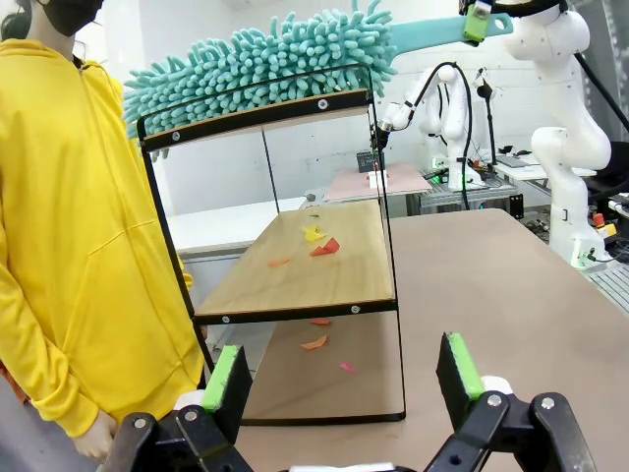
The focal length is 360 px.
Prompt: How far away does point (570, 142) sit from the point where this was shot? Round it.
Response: 74cm

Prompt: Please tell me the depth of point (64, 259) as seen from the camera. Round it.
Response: 41cm

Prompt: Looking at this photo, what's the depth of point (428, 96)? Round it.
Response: 258cm

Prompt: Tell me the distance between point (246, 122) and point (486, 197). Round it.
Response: 188cm

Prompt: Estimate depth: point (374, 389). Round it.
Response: 42cm

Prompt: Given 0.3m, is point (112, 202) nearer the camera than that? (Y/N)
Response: N

